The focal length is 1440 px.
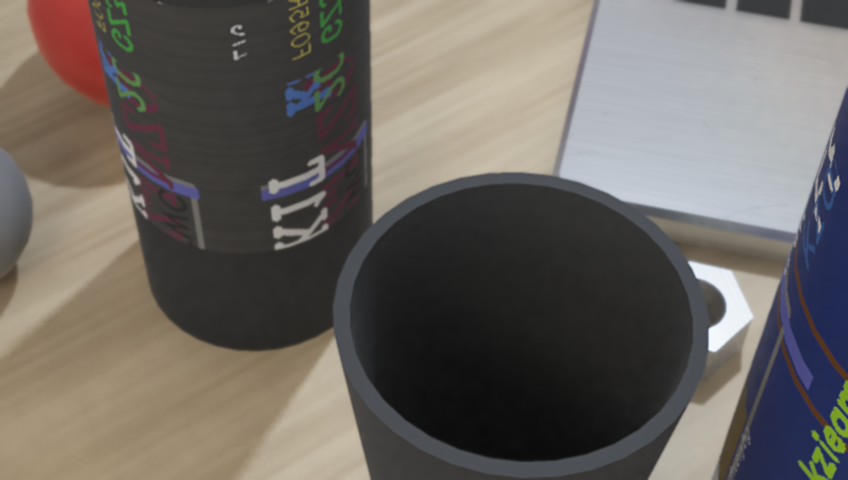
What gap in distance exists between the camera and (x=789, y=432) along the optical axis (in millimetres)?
249

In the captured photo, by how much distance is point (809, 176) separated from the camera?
38.9 centimetres

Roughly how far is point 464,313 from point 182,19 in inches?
3.32

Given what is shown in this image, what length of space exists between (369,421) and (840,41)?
233mm

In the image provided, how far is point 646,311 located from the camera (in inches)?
11.07

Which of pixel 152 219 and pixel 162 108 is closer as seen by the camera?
pixel 162 108

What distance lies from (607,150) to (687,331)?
13.7 cm

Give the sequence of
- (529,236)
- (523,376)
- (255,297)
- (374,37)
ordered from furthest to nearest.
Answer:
1. (374,37)
2. (255,297)
3. (523,376)
4. (529,236)

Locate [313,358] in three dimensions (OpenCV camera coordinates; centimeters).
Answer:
(-2.8, 3.0, 36.3)

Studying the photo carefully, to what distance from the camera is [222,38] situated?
0.920ft

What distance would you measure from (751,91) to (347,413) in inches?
5.94

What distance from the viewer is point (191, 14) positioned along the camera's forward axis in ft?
0.904

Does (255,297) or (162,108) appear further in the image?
(255,297)

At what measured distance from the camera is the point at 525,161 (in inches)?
15.99

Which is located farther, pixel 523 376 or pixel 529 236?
pixel 523 376

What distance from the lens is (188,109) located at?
297mm

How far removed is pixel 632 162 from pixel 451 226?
0.119 meters

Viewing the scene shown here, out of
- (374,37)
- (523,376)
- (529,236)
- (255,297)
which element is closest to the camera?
(529,236)

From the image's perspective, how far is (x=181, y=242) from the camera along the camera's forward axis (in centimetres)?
33.5

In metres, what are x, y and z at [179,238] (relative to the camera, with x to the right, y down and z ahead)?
(-0.057, 0.000, 0.334)

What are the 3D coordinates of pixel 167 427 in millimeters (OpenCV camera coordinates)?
(-62, 46, 349)

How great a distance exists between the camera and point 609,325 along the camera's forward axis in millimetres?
294

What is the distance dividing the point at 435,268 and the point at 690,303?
2.14 inches
